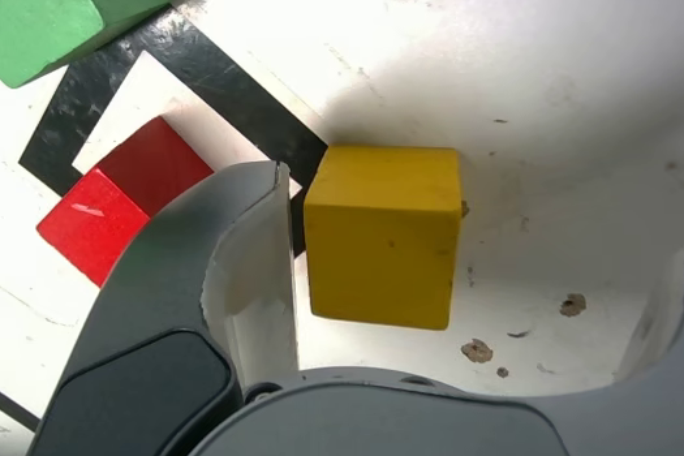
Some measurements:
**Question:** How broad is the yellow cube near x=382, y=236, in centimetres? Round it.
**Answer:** 4 cm

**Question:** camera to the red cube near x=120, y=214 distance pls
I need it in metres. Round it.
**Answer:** 0.15 m

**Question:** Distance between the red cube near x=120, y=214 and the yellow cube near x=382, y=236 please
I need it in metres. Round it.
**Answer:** 0.08 m

